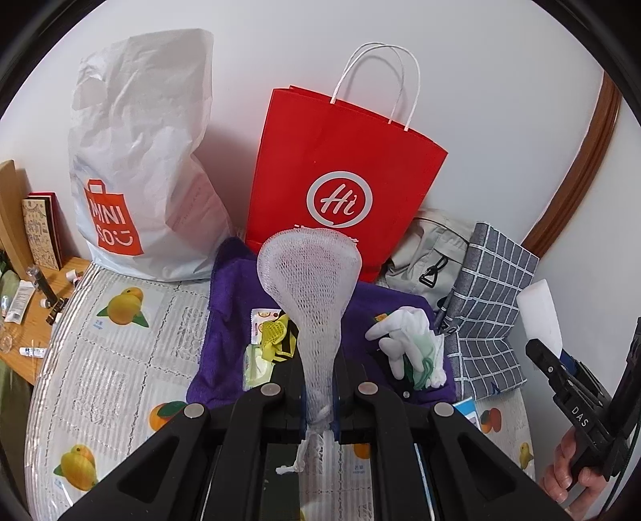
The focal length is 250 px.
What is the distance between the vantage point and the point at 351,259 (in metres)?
0.15

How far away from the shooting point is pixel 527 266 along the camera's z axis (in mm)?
389

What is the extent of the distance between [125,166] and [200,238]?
0.14 meters

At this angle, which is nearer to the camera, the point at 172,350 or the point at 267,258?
the point at 267,258

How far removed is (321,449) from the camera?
9.42 inches

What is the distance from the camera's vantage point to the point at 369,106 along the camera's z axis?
0.31 metres

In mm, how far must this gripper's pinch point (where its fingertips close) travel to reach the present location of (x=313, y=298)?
24

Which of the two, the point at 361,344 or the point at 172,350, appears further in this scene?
the point at 361,344

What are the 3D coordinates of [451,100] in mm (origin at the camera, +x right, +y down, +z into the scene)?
(228, -301, 289)

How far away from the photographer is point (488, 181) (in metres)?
0.40

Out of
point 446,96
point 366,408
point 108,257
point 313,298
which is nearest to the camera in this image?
point 366,408

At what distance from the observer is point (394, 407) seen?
6.6 cm

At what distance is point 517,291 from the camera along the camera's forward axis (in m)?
0.41

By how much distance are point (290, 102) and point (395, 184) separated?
0.537 ft

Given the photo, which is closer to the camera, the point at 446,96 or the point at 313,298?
the point at 313,298

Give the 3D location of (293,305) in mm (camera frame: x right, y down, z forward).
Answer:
(-12, 14, 126)

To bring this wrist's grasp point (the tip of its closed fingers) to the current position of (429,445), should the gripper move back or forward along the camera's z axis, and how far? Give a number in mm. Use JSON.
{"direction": "back", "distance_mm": 74}

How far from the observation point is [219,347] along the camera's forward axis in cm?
25.4

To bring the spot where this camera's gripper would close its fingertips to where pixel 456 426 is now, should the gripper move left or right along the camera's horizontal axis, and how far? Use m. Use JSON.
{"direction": "right", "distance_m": 0.041}

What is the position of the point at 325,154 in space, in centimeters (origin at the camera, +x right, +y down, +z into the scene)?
(1.1, -14.3, 26.0)

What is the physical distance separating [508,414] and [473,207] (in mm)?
456

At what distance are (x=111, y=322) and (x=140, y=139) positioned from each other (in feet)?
0.78

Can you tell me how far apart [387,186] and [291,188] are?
12.2cm

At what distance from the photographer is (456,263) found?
1.267 feet

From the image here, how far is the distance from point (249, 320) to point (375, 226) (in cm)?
21.6

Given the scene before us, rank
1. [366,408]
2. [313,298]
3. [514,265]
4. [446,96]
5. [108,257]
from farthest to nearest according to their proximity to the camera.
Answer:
[514,265] → [446,96] → [108,257] → [313,298] → [366,408]

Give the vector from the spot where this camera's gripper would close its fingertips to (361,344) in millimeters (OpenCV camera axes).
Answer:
(68, 63, 223)
